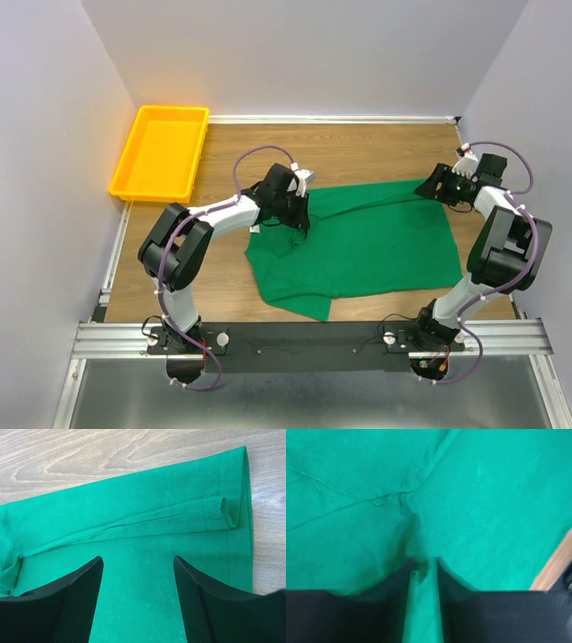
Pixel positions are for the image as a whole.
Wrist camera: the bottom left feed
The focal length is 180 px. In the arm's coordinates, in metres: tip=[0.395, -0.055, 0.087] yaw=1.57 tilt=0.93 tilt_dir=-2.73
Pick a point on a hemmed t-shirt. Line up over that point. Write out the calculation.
Hemmed t-shirt: pixel (134, 518)
Spot straight below the gripper: (166, 551)
Error right in the image ≈ -0.043 m
Error up in the image ≈ 0.040 m
Image right, in the arm's axes = (cos(yaw), sin(yaw)) = (cos(1.57), sin(1.57)) = (0.001, 1.000)
Image up, in the arm's axes = (-sin(yaw), cos(yaw)) = (-1.000, 0.001)
Move = error right * image right + error up * image up = -0.043 * (0.001, 1.000) + 0.040 * (-1.000, 0.001) = (-0.040, -0.043) m
New position = tip + move = (0.395, -0.055) + (-0.040, -0.043) = (0.355, -0.098) m
Distance to move = sqrt((-0.040)^2 + (-0.043)^2) = 0.059 m
Lined up before the move (within 0.02 m)? 0.059 >= 0.02, so no
